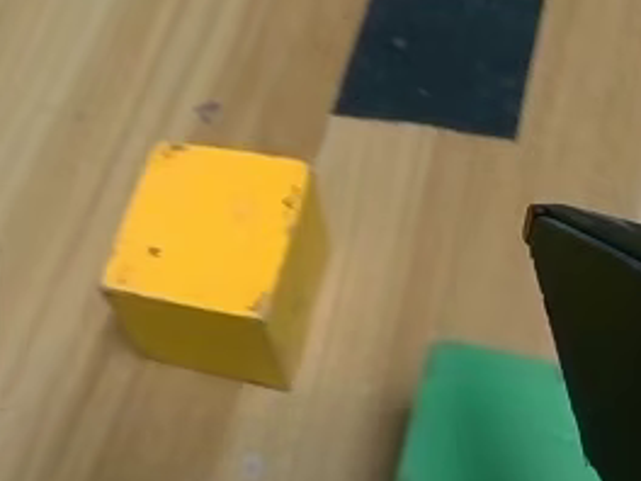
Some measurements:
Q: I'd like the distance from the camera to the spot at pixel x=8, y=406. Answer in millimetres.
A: about 225 millimetres
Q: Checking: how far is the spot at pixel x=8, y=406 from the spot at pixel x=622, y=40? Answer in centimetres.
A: about 18.8 centimetres
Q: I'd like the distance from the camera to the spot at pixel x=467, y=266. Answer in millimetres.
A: about 240 millimetres
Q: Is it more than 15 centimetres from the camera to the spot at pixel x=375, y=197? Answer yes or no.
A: yes
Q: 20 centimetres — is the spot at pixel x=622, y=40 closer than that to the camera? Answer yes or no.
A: no
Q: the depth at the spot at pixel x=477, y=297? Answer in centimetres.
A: about 23.6 centimetres
